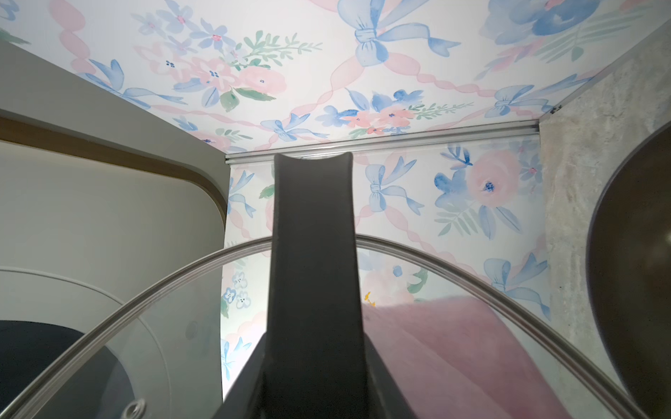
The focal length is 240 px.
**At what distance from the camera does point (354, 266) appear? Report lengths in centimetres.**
Estimated at 9.1 cm.

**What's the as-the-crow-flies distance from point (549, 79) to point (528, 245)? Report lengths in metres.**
They're about 0.377 m apart.

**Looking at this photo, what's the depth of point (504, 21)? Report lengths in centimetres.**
The camera is 35.3 cm from point (504, 21).

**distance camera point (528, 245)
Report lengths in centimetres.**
Depth: 66.3 cm.

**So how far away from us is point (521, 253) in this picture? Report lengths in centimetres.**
It's roughly 66.5 cm from the lens.

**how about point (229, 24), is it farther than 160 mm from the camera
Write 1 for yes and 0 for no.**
1

